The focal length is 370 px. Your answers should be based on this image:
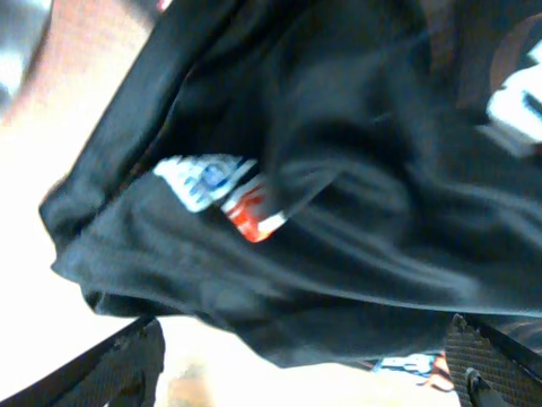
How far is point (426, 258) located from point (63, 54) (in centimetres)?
14.9

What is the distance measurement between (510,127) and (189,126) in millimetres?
118

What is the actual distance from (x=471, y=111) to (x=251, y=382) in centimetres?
17.7

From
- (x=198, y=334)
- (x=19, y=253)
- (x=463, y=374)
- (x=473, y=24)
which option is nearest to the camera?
(x=463, y=374)

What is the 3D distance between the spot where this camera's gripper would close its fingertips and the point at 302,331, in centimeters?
8.3

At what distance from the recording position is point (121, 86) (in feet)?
0.411

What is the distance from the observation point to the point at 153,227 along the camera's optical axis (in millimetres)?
146

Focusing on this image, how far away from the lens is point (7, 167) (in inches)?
5.66

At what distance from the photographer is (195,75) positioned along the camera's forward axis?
124mm

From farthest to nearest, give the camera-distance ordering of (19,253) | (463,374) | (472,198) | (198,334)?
1. (198,334)
2. (19,253)
3. (472,198)
4. (463,374)

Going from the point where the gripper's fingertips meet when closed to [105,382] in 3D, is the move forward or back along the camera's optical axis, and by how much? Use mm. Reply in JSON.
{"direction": "back", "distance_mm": 23}

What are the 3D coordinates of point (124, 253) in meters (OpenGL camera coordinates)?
(-0.058, -0.020, -0.153)

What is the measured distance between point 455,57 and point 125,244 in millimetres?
140

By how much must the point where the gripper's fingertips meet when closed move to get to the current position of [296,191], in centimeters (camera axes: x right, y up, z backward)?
(0.1, 3.8, -3.8)

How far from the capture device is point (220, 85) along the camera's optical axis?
0.126 metres

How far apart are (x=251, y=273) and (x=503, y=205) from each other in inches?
4.17

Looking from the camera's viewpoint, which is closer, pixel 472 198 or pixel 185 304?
pixel 472 198

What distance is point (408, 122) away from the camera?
0.127 m

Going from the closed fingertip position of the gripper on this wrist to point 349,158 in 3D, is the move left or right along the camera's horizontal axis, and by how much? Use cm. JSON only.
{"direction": "right", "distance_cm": 2.0}

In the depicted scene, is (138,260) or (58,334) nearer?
(138,260)

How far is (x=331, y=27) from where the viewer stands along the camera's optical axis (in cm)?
11.4

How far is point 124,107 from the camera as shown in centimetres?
12.7

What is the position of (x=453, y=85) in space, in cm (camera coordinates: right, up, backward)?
(6.3, 4.1, -12.1)

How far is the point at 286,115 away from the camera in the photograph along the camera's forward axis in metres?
0.126

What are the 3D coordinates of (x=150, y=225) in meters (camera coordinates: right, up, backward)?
(-0.046, -0.009, -0.146)

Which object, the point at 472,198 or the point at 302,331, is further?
the point at 302,331

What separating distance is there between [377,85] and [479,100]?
3.8cm
